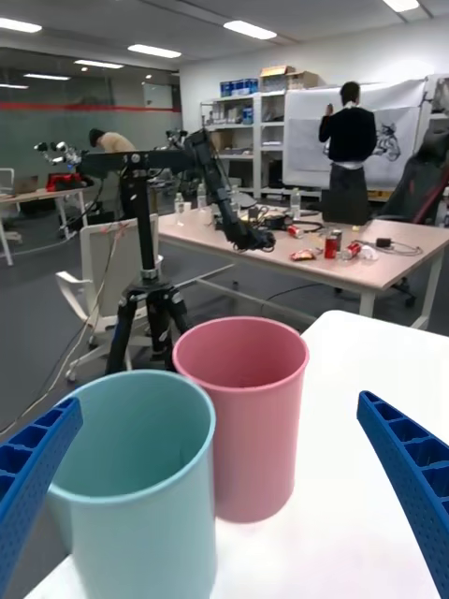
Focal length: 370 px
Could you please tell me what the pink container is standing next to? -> The pink container is standing next to a light teal container.
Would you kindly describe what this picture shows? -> Two open cylindrical containers, one teal and one pink, stand on a white surface between blue gripper fingers, with a black robot arm, a cluttered table and two people in the room behind.
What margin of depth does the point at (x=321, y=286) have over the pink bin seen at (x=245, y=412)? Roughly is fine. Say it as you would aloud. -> two hundred ninety-five centimetres
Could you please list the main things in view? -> Two containers, blue gripper fingers, a black robot arm, tables, chairs, bottles, cans, shelves, two people
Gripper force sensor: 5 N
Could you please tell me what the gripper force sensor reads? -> The gripper force sensor reads 5 N.
